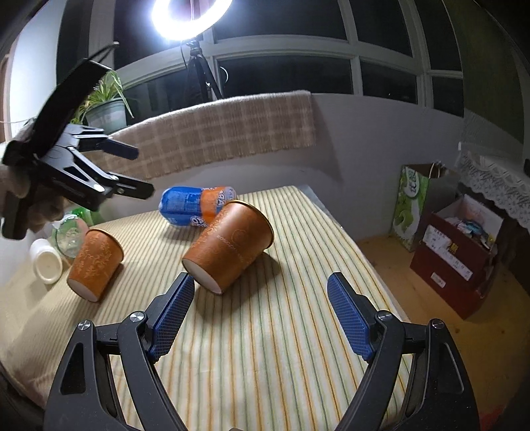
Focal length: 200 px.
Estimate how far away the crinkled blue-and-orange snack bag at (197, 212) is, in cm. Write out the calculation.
Actual span: about 5.9 cm
Opposite edges: (197, 187), (197, 226)
Apparent span = 226 - 187 = 39 px
Distance from the camera = focal length * actual span / apparent span = 200 * 5.9 / 39 = 30.3 cm
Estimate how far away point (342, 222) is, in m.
0.561
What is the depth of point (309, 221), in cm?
29.4
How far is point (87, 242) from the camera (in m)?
0.199
